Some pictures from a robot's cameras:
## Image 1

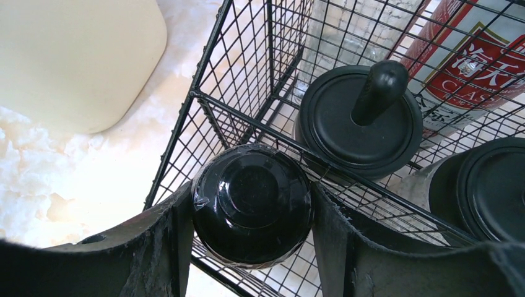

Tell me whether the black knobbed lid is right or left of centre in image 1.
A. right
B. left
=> A.
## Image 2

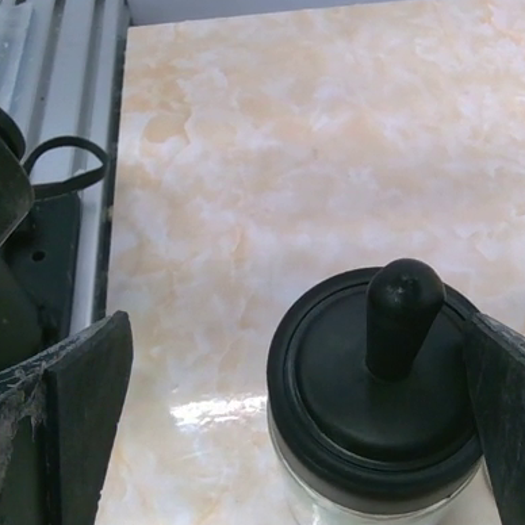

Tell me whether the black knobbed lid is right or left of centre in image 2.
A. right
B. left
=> A.
